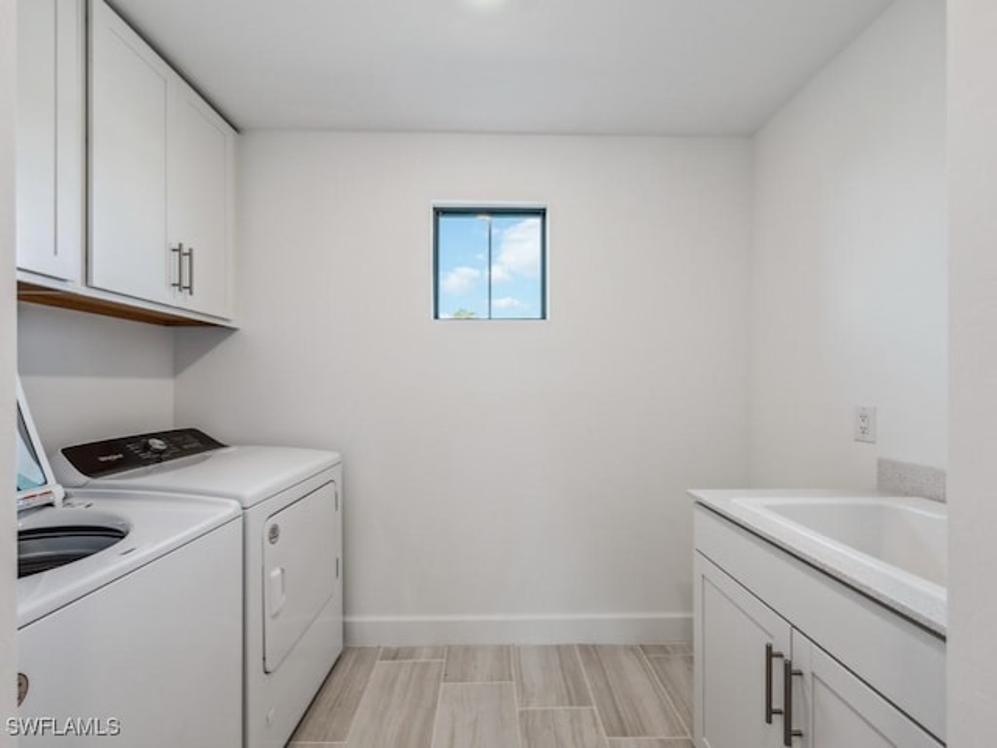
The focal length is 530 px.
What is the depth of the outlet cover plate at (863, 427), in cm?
175.8
